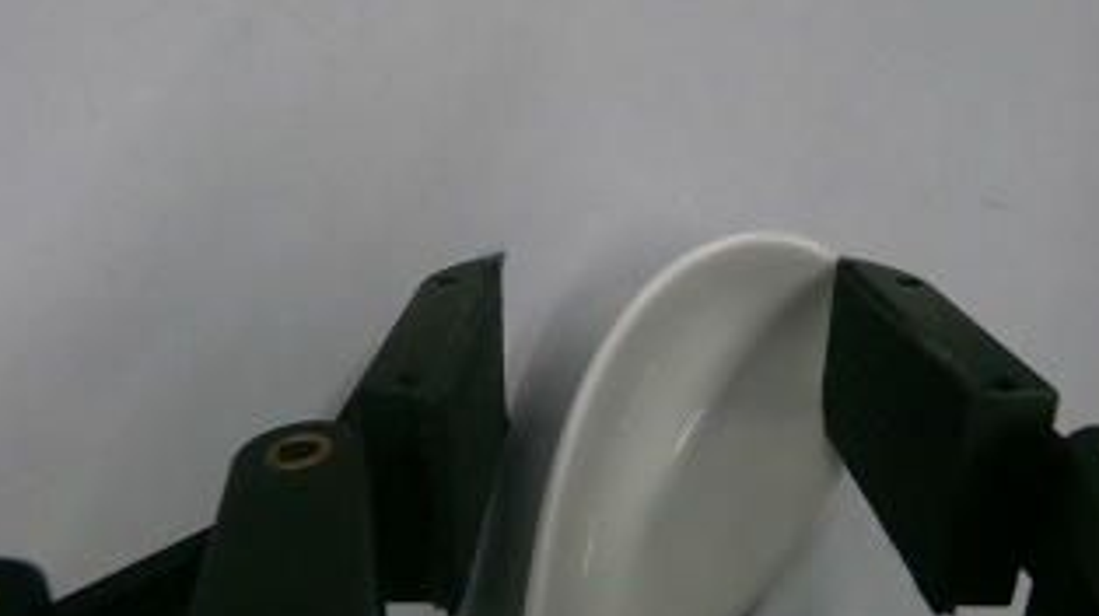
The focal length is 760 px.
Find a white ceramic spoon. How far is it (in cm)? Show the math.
Position in the image: (698, 470)
Opposite edges: (560, 445), (826, 493)
Apparent span = sqrt((826 - 560)^2 + (493 - 445)^2) = 270 px
Actual span ≈ 3.3 cm
Depth = focal length * actual span / apparent span = 760 * 3.3 / 270 = 9.3 cm
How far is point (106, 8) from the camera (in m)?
0.133
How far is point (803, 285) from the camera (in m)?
0.101
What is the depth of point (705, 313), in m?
0.097
